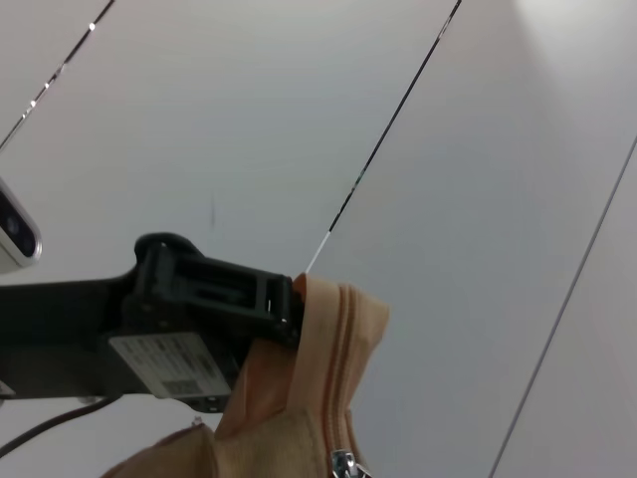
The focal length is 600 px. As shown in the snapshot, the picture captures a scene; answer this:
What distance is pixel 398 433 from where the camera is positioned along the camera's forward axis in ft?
2.07

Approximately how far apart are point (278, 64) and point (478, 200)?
329 mm

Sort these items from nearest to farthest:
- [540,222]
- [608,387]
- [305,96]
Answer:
[608,387]
[540,222]
[305,96]

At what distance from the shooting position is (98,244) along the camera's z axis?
28.24 inches

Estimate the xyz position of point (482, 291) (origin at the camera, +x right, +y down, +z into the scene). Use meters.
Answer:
(0.170, 0.055, 0.653)

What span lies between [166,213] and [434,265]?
33.7cm

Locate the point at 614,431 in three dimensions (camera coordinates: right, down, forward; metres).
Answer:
(0.235, 0.156, 0.495)

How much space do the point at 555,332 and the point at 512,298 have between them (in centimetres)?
6.2

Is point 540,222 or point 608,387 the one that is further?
point 540,222

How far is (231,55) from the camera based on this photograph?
791mm

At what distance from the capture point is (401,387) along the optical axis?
659mm

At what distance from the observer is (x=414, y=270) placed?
0.74 m

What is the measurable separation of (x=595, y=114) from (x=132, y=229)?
0.55 meters

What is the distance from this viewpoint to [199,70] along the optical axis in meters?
0.77

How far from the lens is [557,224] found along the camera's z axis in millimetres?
630

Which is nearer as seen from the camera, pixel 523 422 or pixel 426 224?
pixel 523 422

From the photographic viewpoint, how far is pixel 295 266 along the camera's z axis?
84.7 centimetres

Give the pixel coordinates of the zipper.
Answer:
[340,398]
